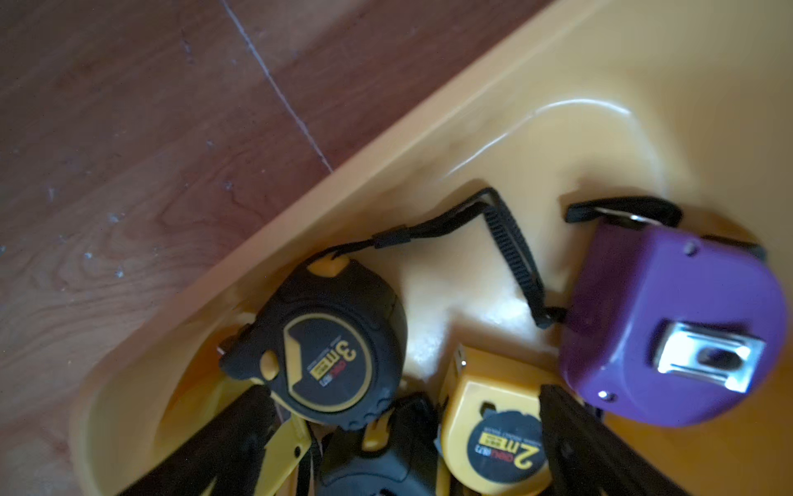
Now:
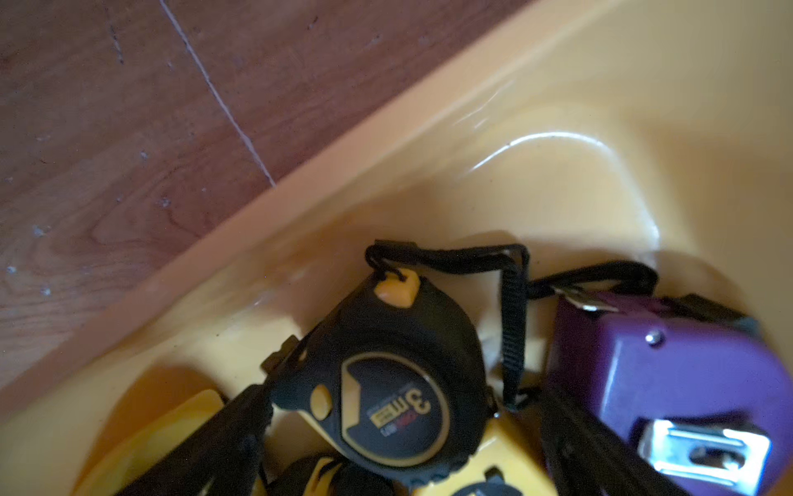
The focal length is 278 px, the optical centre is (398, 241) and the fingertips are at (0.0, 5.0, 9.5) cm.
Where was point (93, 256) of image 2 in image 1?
[163, 238]
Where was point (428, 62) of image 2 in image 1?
[460, 47]
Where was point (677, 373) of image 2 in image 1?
[702, 282]
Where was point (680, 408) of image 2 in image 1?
[698, 313]
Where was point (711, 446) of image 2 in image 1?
[716, 347]
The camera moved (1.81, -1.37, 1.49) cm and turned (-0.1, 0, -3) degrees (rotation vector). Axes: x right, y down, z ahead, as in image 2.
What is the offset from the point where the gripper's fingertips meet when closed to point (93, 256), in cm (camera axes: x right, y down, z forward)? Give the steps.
Same point in image 1: (163, 238)
Lens distortion: small
With the camera's turn undone = (163, 238) rotated by (0.1, 0, 3) degrees = (163, 225)
Shift in x = 163 - 93 = 70 px
Pixels from centre = 163 - 398 = -235 px
Depth = (focal length · move right - pixels from centre · move ahead) / shift = (278 · 1.81 - (-235) · 1.49) / 70 = (503.18 - (-350.15)) / 70 = 853.33 / 70 = 12.2 cm
Right of the camera = (x - centre x) · depth / focal length = (93 - 398) · 12.2 / 278 = -13.4 cm
Down from the camera = (y - centre y) · depth / focal length = (256 - 241) · 12.2 / 278 = 0.7 cm
Offset = (right, down, depth) - fingertips = (-13.4, 0.7, 12.2) - (0.0, 5.0, 9.5) = (-13.4, -4.3, 2.7) cm
Between the fingers? no
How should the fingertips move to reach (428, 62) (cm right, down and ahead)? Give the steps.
Same point in image 1: (460, 47)
Lens distortion: small
With the camera's turn undone = (460, 47) rotated by (0.1, 0, 3) degrees = (470, 50)
Shift in x = 470 - 428 = 42 px
Pixels from centre = 470 - 398 = 72 px
Depth = (focal length · move right - pixels from centre · move ahead) / shift = (278 · 1.81 - 72 · 1.49) / 42 = (503.18 - 107.28) / 42 = 395.9 / 42 = 9.4 cm
Right of the camera ≈ 1.0 cm
Down from the camera ≈ -5.7 cm
Offset = (right, down, depth) - fingertips = (1.0, -5.7, 9.4) - (0.0, 5.0, 9.5) = (1.0, -10.7, -0.1) cm
Between the fingers? no
